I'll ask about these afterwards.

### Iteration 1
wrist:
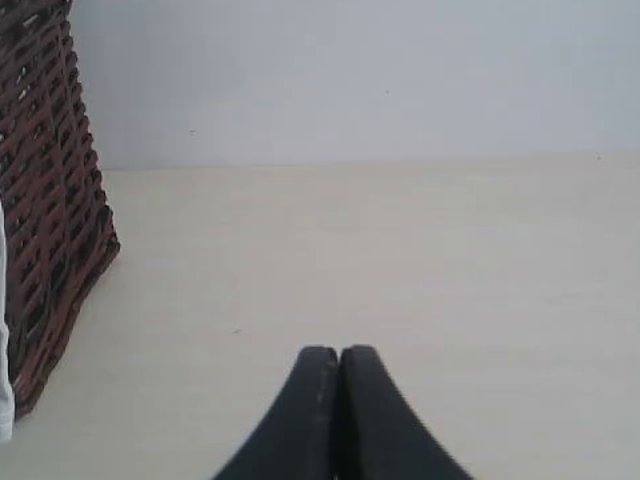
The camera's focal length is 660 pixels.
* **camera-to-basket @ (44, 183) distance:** 17.0 inches
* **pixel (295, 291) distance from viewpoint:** 20.3 inches

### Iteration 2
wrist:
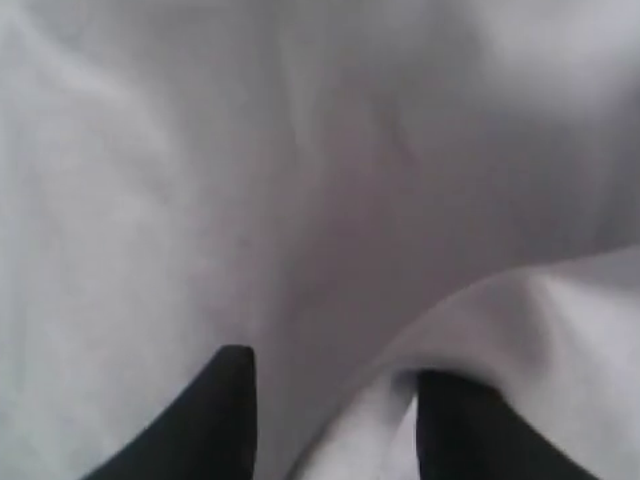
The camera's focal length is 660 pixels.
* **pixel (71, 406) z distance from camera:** 8.2 inches
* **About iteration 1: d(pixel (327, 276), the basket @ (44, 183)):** 8.7 inches

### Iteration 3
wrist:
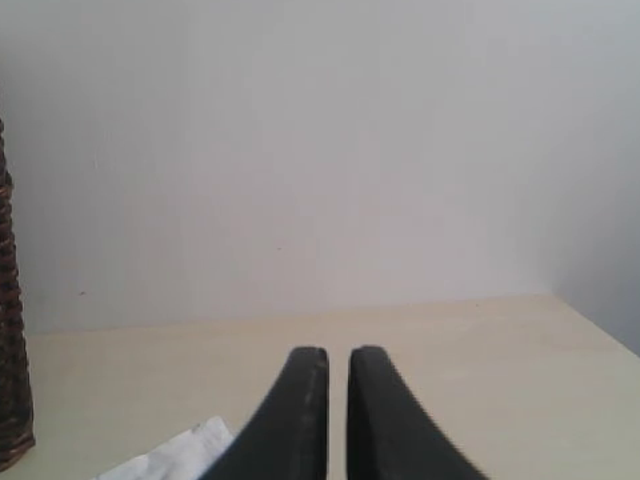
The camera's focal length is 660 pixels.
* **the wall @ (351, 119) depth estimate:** 26.7 inches
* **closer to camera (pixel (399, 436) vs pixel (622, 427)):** Pixel (399, 436)
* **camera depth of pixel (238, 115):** 25.9 inches

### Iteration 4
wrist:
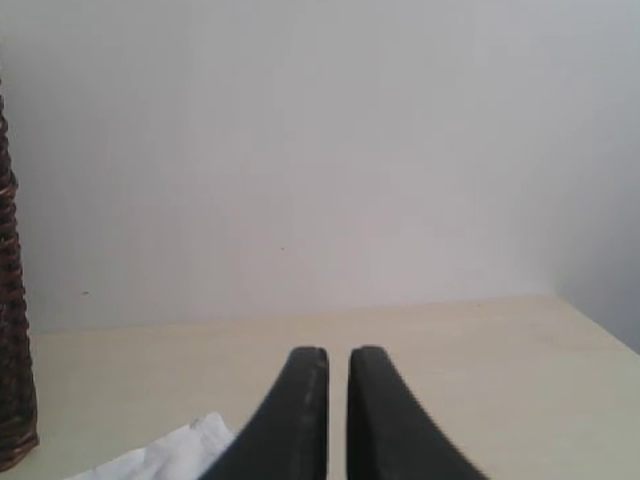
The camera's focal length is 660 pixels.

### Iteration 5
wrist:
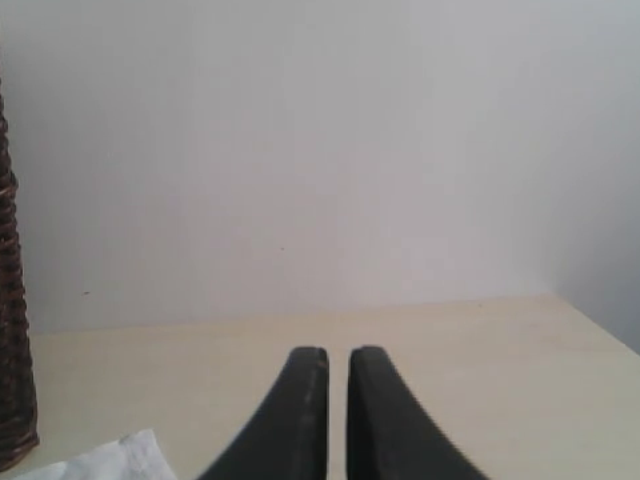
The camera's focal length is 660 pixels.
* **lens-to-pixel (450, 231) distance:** 30.6 inches
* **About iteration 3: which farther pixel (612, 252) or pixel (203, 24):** Pixel (612, 252)
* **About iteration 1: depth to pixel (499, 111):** 27.8 inches
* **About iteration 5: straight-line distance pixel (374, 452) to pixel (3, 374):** 19.3 inches
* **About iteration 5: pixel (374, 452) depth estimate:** 3.3 inches
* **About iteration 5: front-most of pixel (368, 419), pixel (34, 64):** Pixel (368, 419)
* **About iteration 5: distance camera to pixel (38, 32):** 24.8 inches
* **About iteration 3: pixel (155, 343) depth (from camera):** 27.1 inches
